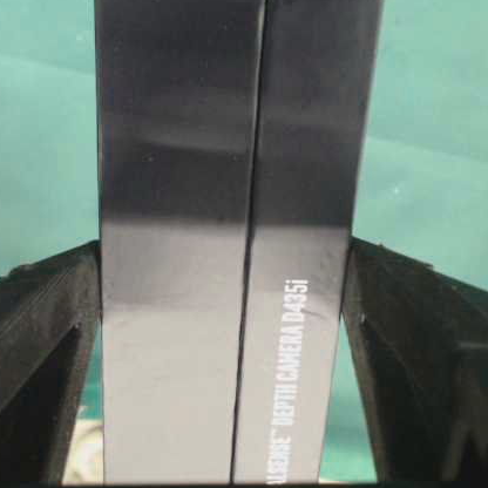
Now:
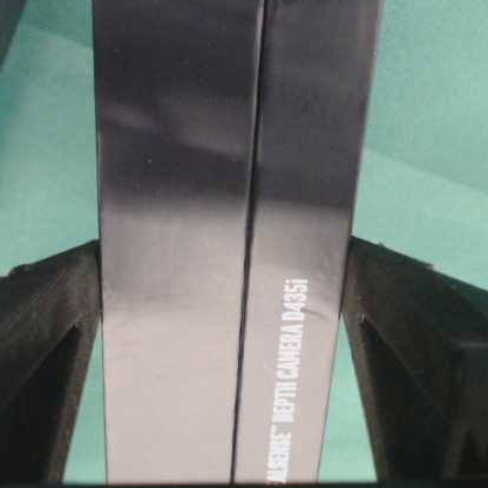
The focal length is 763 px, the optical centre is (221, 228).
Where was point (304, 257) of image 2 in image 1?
moved
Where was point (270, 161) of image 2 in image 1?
moved
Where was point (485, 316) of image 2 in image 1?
on the gripper
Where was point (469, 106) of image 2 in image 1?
hidden
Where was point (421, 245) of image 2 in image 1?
hidden
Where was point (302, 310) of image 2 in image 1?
moved
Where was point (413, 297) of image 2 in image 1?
on the gripper
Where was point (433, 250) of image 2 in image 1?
hidden
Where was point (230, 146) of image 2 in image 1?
moved
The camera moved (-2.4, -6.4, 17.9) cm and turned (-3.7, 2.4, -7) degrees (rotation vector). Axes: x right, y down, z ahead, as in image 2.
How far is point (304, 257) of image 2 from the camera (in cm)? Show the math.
Same point in image 1: it moved, so can't triangulate
Depth by eye ≈ 14.5 cm
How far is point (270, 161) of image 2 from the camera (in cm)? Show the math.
Same point in image 1: it moved, so can't triangulate
Depth by eye ≈ 13.5 cm
